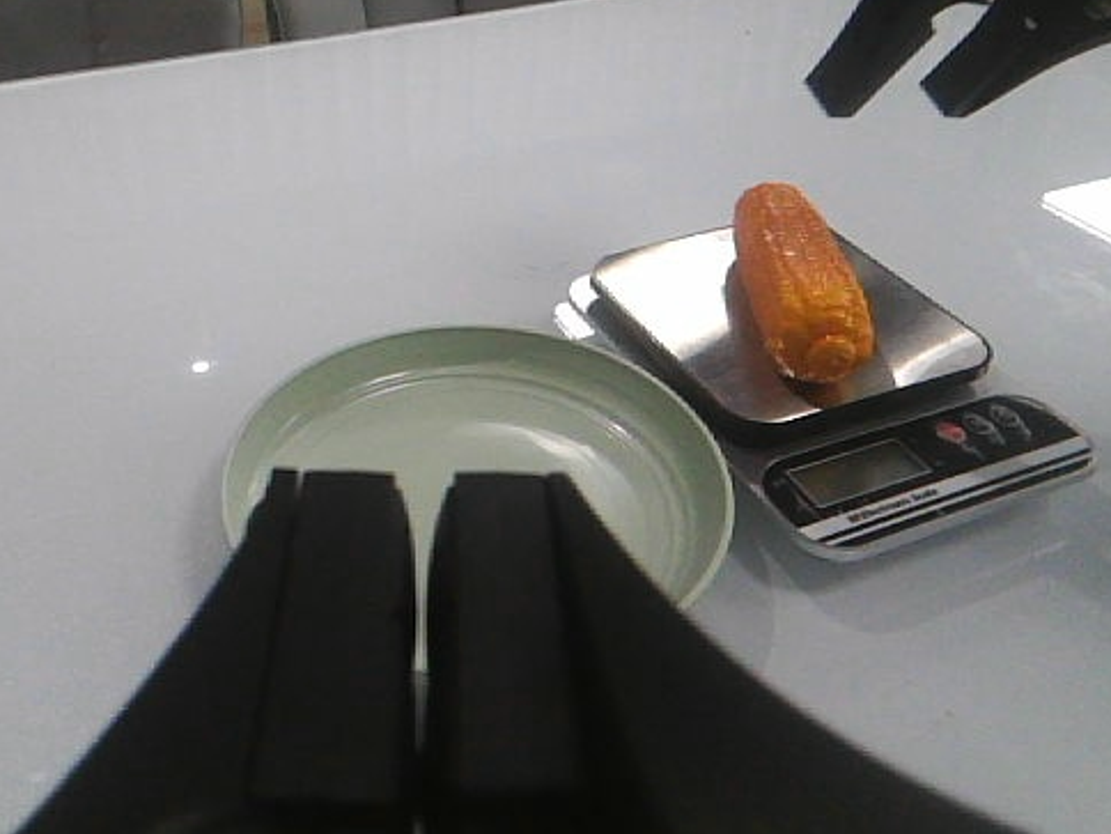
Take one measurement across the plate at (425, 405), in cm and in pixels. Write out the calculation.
Physical span ≈ 19.6 cm
Edges: (231, 457), (726, 470)
Span in the image = √((726 − 231)² + (470 − 457)²) = 495 px
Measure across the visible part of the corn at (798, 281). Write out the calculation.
Physical span ≈ 4.2 cm
Edges: (750, 301), (848, 262)
Span in the image = √((848 − 750)² + (301 − 262)²) = 105 px
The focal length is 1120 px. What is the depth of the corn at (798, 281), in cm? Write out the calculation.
Depth = focal length × physical span / span in the image = 1120 × 4.2 / 105 = 44.8 cm
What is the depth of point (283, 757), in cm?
7.4
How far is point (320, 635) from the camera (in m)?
0.087
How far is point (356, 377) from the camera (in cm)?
50.7
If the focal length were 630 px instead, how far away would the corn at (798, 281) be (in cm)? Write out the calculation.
Depth = focal length × physical span / span in the image = 630 × 4.2 / 105 = 25.2 cm
